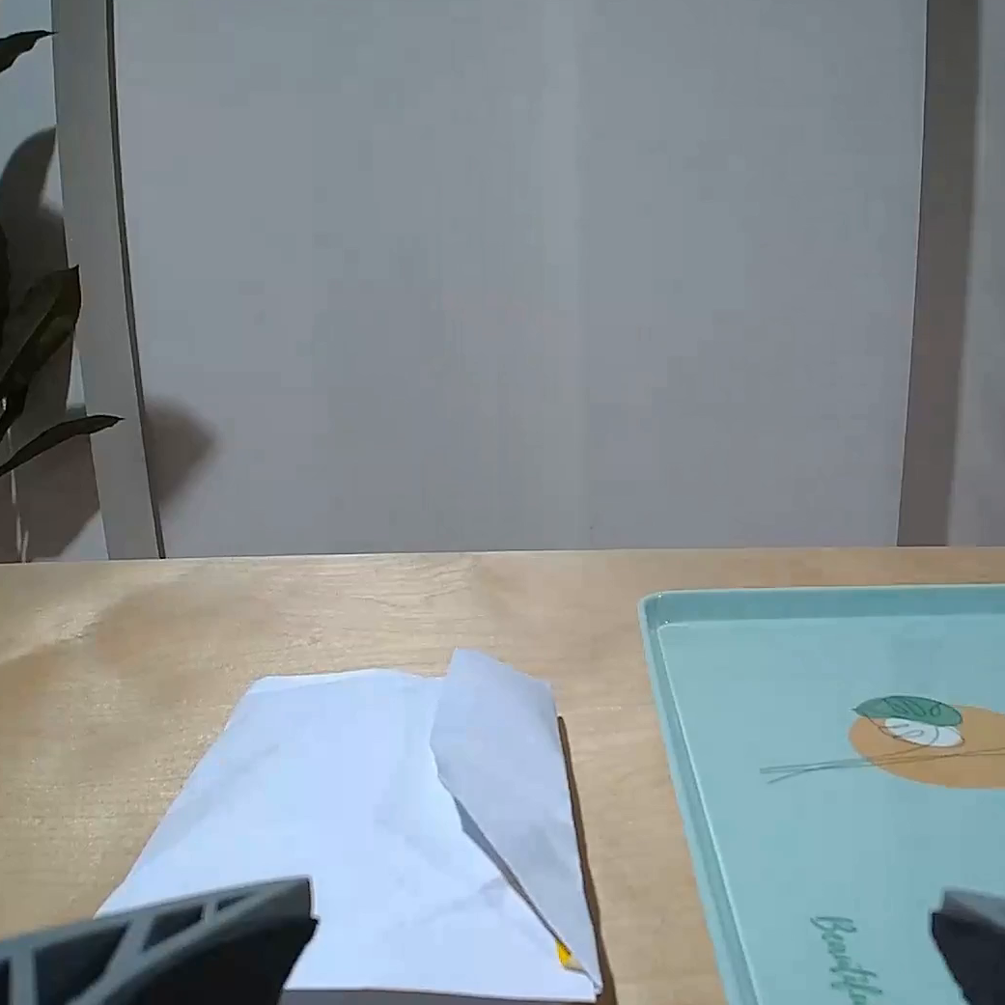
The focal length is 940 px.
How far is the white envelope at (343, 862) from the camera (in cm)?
24.1
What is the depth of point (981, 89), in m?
1.501
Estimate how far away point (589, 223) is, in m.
1.377
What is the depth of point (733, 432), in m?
1.477
